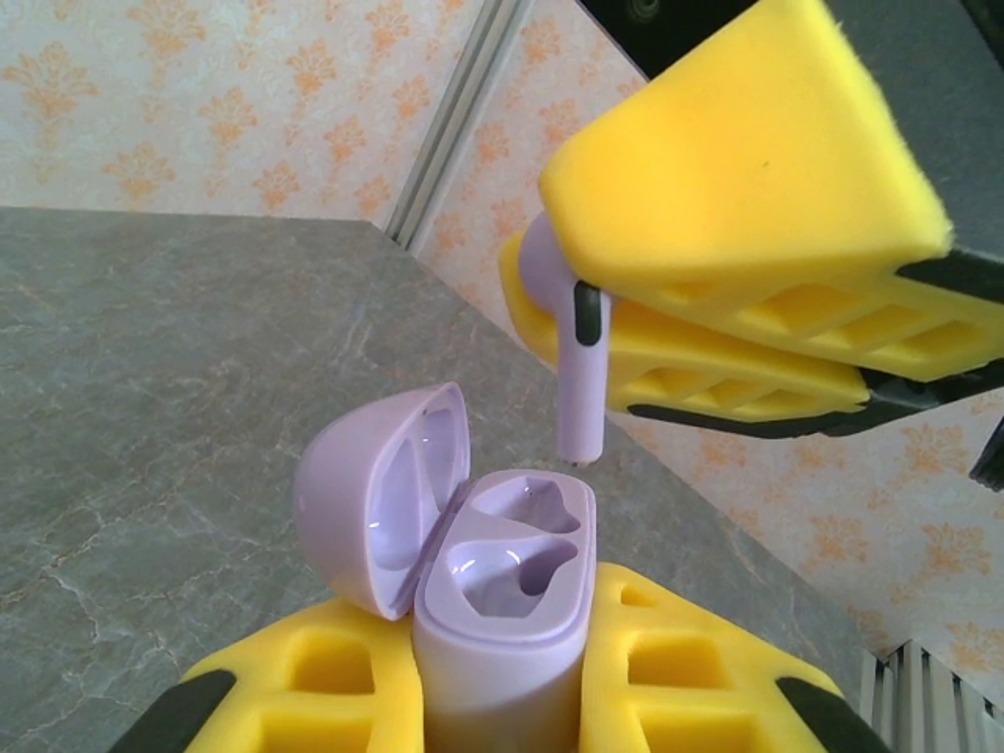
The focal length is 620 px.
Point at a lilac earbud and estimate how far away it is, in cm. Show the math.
Location: (582, 369)
Opposite edges: (553, 230), (602, 451)
Apparent size = sqrt((602 - 553)^2 + (451 - 230)^2) = 226 px
Real size ≈ 2.8 cm
Depth = focal length * real size / apparent size = 620 * 2.8 / 226 = 7.7 cm
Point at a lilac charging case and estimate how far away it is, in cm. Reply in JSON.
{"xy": [505, 573], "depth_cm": 7.9}
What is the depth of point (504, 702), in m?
0.064
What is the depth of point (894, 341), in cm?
8.1
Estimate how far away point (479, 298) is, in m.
0.799
